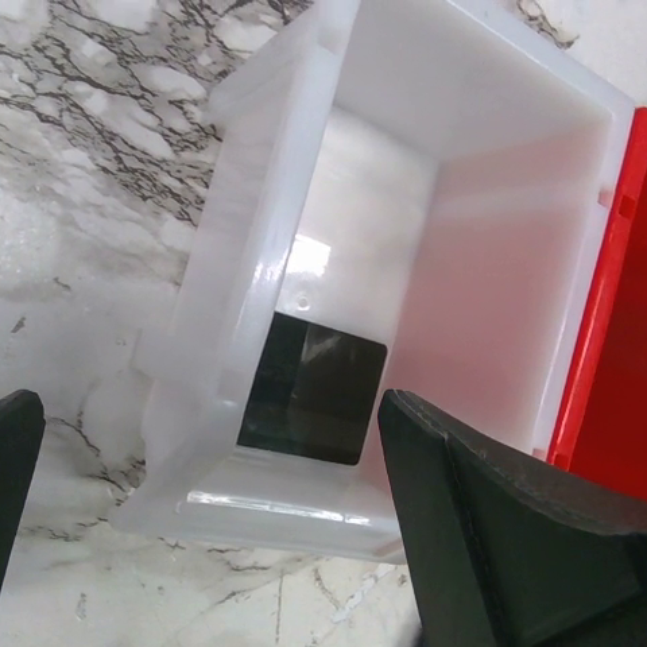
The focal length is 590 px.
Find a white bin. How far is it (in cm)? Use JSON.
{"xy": [405, 219], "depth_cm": 25.0}
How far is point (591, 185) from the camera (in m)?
0.189
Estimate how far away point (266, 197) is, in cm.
14.1
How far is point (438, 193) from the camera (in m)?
0.247
